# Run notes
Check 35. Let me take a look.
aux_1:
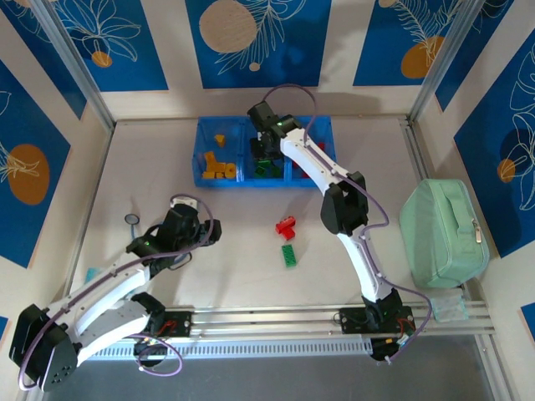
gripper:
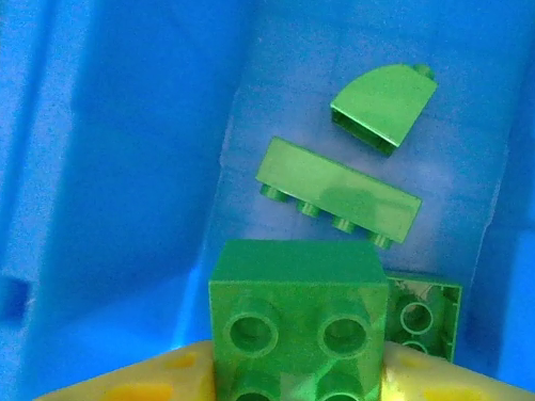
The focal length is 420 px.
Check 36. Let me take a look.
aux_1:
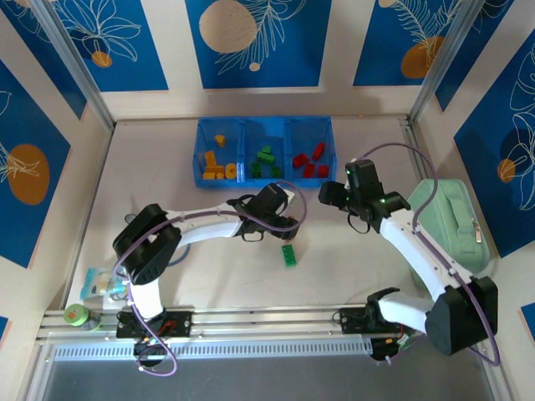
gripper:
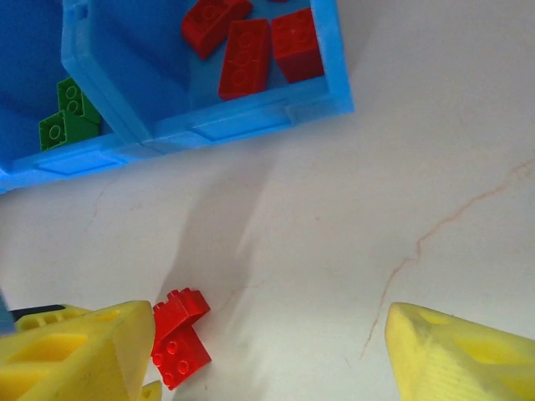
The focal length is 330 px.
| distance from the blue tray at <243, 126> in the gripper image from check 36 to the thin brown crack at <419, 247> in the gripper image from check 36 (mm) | 147 |
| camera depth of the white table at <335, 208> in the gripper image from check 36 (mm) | 241 |
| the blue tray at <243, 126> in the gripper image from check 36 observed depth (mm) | 234 |
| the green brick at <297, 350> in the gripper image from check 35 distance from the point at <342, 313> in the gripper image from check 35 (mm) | 13 |
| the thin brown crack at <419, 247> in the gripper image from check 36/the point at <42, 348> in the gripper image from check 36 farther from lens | thin brown crack at <419, 247> in the gripper image from check 36 |
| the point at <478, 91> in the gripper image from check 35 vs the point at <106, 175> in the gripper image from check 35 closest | point at <106, 175> in the gripper image from check 35 |
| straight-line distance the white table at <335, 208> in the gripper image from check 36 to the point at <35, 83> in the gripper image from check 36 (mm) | 314 |
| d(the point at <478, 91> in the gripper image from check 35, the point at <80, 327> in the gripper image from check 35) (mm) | 179 |
